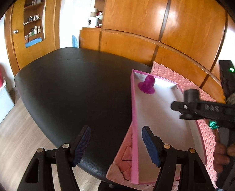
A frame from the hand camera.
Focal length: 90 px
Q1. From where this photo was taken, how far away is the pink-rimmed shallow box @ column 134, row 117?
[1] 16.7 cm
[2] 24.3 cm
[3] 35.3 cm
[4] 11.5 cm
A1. [1] 16.7 cm

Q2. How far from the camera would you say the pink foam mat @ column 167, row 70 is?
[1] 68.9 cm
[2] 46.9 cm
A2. [2] 46.9 cm

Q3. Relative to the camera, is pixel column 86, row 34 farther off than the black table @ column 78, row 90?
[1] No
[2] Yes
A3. [2] Yes

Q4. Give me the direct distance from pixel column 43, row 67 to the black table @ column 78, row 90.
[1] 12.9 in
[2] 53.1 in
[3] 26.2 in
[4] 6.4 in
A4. [1] 12.9 in

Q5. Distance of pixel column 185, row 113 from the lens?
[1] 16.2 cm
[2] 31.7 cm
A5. [1] 16.2 cm

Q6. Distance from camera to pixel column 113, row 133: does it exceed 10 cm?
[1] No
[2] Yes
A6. [2] Yes

